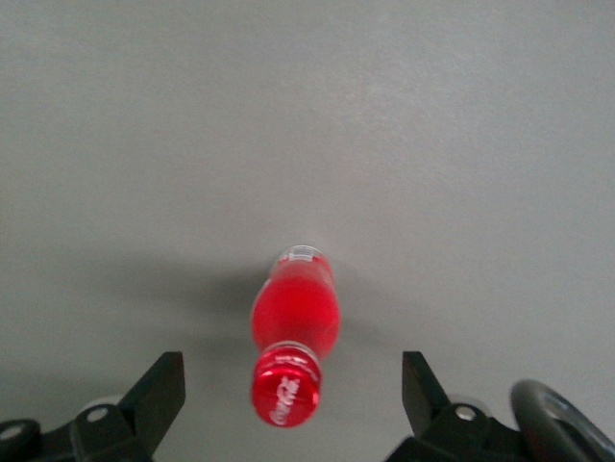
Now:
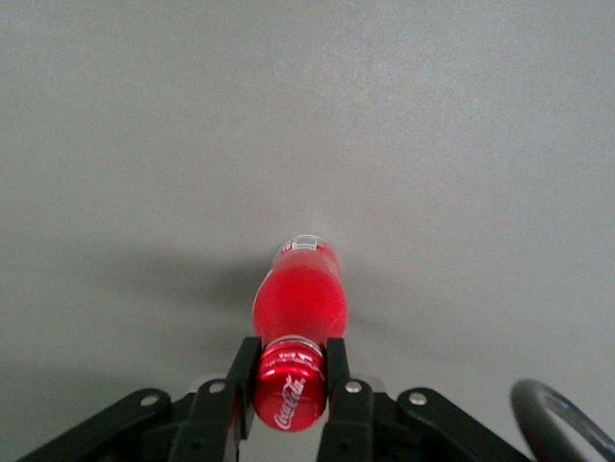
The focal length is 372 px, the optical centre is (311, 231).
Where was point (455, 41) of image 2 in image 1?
[446, 67]
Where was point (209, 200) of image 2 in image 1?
[210, 211]
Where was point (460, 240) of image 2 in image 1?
[449, 253]
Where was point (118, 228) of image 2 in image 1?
[121, 237]
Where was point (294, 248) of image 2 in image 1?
[291, 259]
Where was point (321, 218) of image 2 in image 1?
[317, 230]
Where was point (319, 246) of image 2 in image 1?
[315, 257]
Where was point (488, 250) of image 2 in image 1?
[475, 263]
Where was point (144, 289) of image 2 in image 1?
[145, 296]
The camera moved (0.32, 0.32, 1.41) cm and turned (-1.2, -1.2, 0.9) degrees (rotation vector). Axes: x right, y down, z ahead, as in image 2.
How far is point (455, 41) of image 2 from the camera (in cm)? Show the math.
In image 1: (446, 67)
Lens distortion: small
Corrected for the turn = (446, 67) rotated by (1.2, 1.2, -0.9) degrees = (454, 54)
Parallax in y = 54 − 41 = 13 px
Pixels from centre = 54 − 231 = -177 px
Depth = (focal length × move down − pixels from centre × move ahead) ÷ parallax = (372 × 0.32 − (-177) × 1.41) ÷ 13 = (119.04 − (-249.57)) ÷ 13 = 368.61 ÷ 13 = 28.4 cm
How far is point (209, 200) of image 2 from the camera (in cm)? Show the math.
In image 1: (210, 211)
Lens distortion: small
Corrected for the turn = (210, 211) rotated by (1.2, 1.2, -0.9) degrees = (218, 205)
Parallax in x = 218 − 209 = 9 px, too small to triangulate
Estimated depth ≈ 29.3 cm
